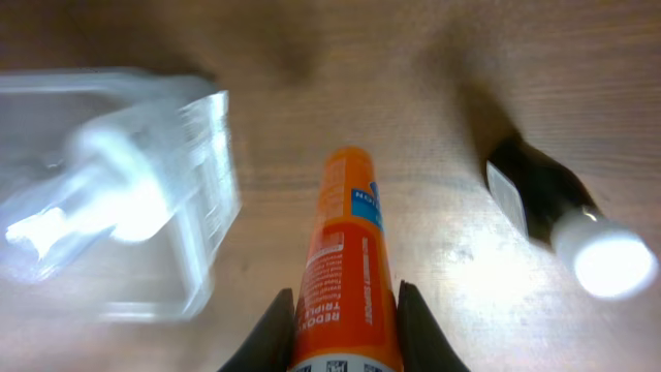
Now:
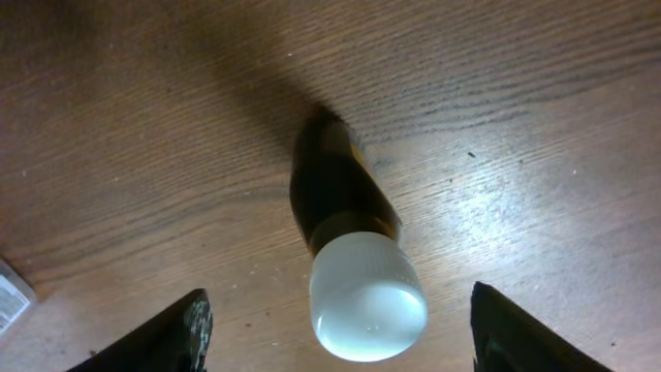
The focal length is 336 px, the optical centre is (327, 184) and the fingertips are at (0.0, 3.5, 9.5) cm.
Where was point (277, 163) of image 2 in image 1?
[466, 163]
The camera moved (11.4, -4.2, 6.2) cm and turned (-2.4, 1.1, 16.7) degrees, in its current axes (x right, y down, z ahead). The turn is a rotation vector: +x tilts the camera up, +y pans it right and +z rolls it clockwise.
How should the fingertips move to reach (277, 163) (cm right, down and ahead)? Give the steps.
In image 1: (466, 163)
Lens distortion: small
Corrected for the turn = (466, 163) rotated by (2.4, -1.1, -16.7) degrees = (446, 111)
Disparity in x = 446 - 277 = 169 px
Pixels from centre = 446 - 327 = 119 px
Depth = (focal length * move right - pixels from centre * move ahead) / disparity = (336 * 11.4 - 119 * 6.2) / 169 = (3830.4 - 737.8) / 169 = 3092.6 / 169 = 18.3 cm
Right of the camera = (x - centre x) * depth / focal length = (277 - 327) * 18.3 / 336 = -2.7 cm
Down from the camera = (y - centre y) * depth / focal length = (163 - 184) * 18.3 / 336 = -1.1 cm
Offset = (right, down, depth) - fingertips = (-2.7, -1.1, 18.3) - (0.0, 3.5, 9.5) = (-2.7, -4.6, 8.8) cm
Would closing now pinch that exact spot? no
